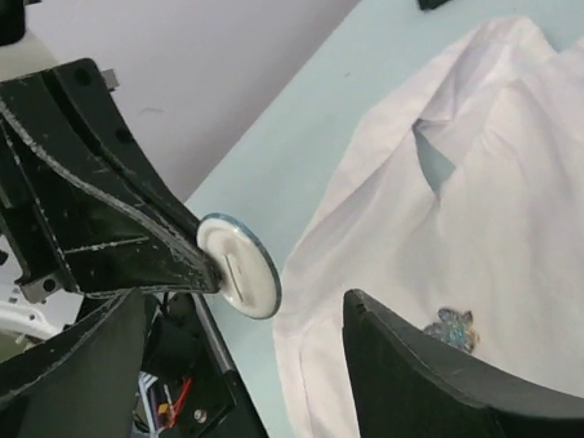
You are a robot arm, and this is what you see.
Q: How far does the small glittery ornament sit from the gripper fingertips?
A. 28.3 cm B. 13.8 cm
A: A
Q: Would moving the gripper 1 cm in its pointing direction leave it still before the brooch?
A. No B. Yes
A: B
